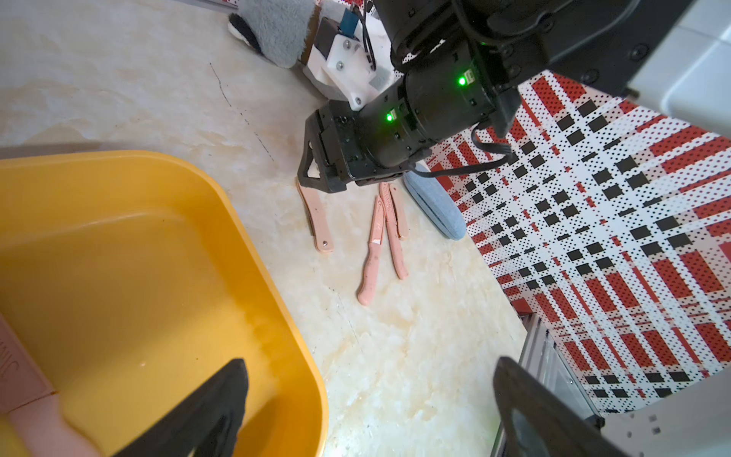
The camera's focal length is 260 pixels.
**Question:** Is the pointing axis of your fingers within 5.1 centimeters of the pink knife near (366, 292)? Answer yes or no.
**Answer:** no

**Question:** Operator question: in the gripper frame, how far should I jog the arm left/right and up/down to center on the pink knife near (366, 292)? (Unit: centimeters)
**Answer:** It's 0.1 centimeters to the left and 12.5 centimeters down.

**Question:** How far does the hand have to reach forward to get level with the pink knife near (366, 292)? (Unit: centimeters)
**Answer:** Something like 18.7 centimeters.

